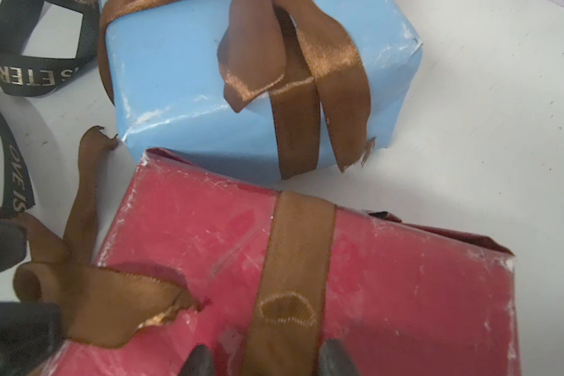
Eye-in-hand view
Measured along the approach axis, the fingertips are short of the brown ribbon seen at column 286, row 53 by 0.091 m.
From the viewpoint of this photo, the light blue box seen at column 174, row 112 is 0.143 m away.
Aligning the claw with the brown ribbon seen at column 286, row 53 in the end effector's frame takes 0.015 m right and 0.063 m up.
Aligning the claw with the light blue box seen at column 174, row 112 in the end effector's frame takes 0.032 m left and 0.043 m up.
